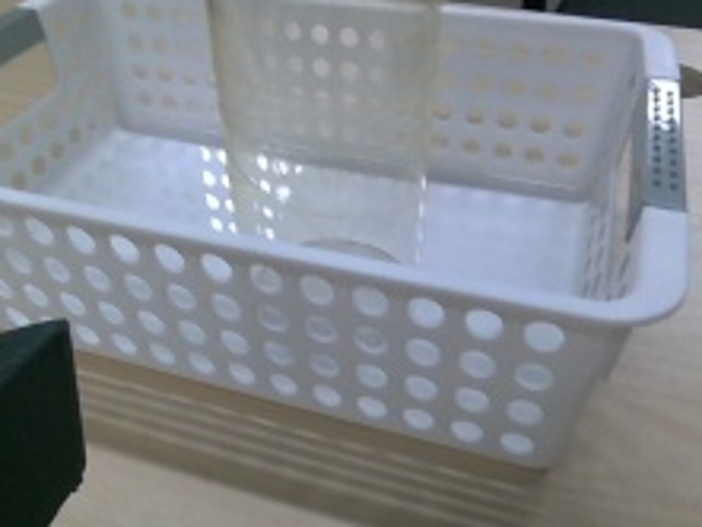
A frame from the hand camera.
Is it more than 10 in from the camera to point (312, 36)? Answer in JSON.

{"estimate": false}

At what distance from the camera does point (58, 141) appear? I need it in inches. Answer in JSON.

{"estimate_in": 12.7}

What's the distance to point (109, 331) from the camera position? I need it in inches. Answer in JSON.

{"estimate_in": 8.7}

